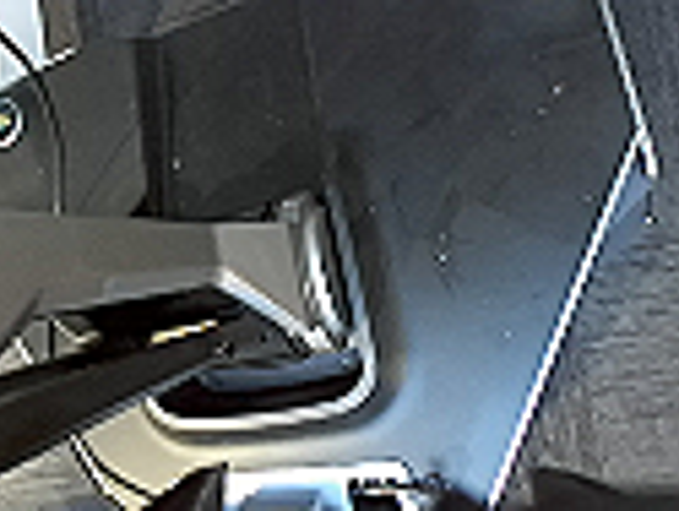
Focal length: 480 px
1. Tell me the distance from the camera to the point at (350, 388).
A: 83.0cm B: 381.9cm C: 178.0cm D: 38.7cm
D
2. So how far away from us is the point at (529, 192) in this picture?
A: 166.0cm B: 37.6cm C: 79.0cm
B
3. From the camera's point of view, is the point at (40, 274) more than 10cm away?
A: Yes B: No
A
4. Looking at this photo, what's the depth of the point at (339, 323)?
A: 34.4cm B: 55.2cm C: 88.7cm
A
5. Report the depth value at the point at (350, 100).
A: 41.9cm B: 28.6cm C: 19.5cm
A
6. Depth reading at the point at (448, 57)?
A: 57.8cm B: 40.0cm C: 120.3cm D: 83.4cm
B
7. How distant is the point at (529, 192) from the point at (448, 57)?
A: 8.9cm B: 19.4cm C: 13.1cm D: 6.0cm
C
